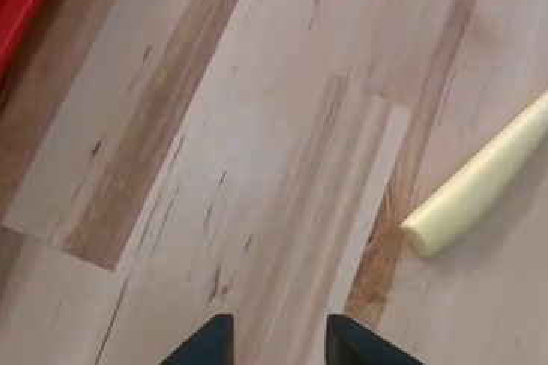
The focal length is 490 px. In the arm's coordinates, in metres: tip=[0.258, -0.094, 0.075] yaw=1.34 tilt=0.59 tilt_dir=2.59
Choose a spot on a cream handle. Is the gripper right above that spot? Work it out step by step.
Cream handle: at (464, 199)
Going straight down, the gripper lands at: (228, 348)
Gap right in the picture ≈ 0.092 m
Gap up in the picture ≈ 0.059 m
Picture right, in the arm's axes = (cos(yaw), sin(yaw)) = (cos(1.34), sin(1.34)) = (0.229, 0.973)
Picture up, in the arm's axes = (-sin(yaw), cos(yaw)) = (-0.973, 0.229)
Move = gap right * picture right + gap up * picture up = 0.092 * (0.229, 0.973) + 0.059 * (-0.973, 0.229) = (-0.036, 0.103) m
Goal = tip + move = (0.258, -0.094) + (-0.036, 0.103) = (0.222, 0.009) m
Distance to move = sqrt((-0.036)^2 + 0.103^2) = 0.109 m
Lined up (within 0.02 m)? 0.109 >= 0.02, so no
